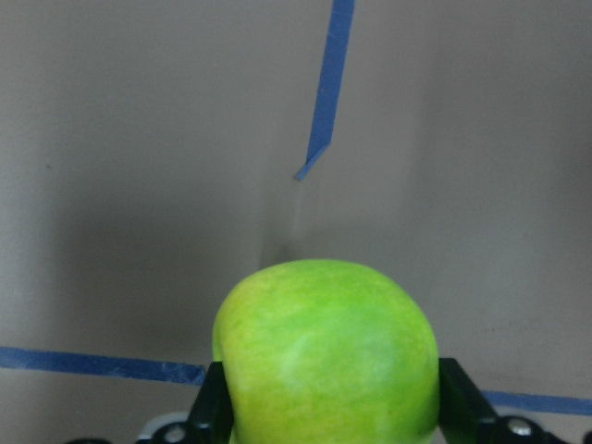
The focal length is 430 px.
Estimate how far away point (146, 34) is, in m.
0.188
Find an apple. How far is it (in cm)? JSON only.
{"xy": [326, 355], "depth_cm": 14.0}
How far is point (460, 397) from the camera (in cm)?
13.6
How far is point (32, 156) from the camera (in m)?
0.189
